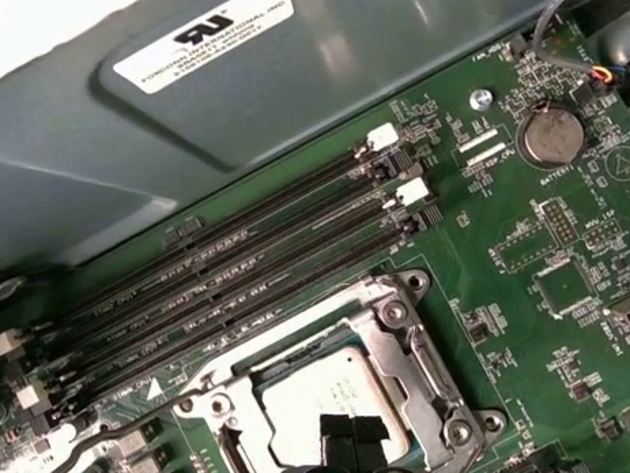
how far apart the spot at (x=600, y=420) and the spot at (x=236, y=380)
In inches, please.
~5.0 inches
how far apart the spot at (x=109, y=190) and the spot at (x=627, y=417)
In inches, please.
~7.3 inches
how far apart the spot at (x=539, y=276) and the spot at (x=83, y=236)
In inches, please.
~6.2 inches
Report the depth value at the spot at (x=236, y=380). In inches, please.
Close to 7.5 inches.
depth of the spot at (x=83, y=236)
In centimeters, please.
About 18.0 centimeters from the camera.
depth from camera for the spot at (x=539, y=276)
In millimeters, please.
Maybe 191 millimeters.
